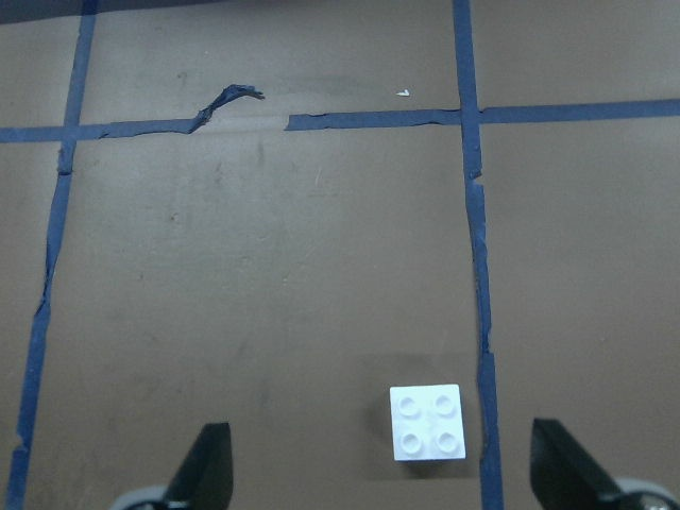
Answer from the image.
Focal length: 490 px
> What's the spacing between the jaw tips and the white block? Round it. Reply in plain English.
The separation between the fingertips and the white block measures 3 inches.
